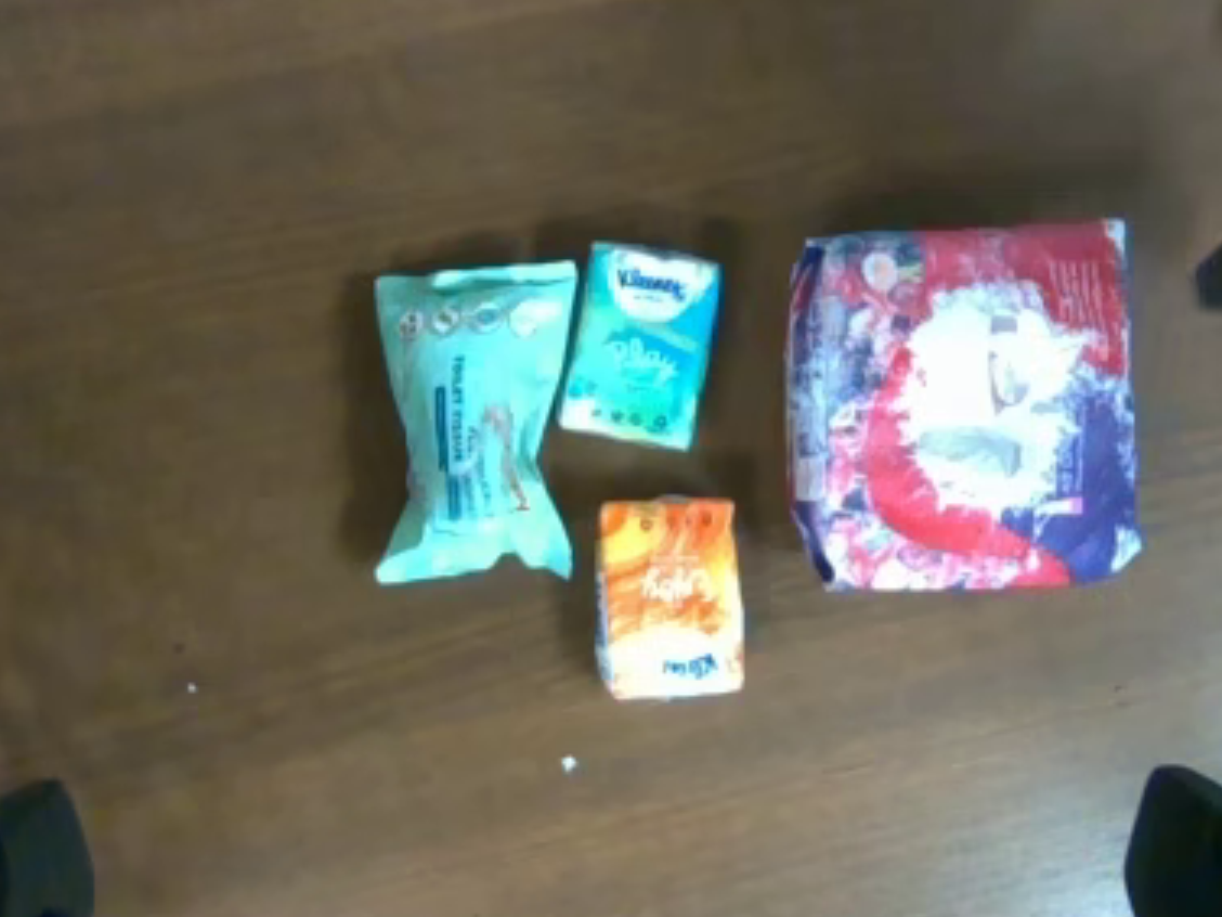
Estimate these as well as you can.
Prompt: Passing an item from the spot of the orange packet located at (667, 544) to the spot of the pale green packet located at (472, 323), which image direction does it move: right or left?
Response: left

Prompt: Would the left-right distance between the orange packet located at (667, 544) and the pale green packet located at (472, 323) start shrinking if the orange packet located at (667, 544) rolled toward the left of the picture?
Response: yes

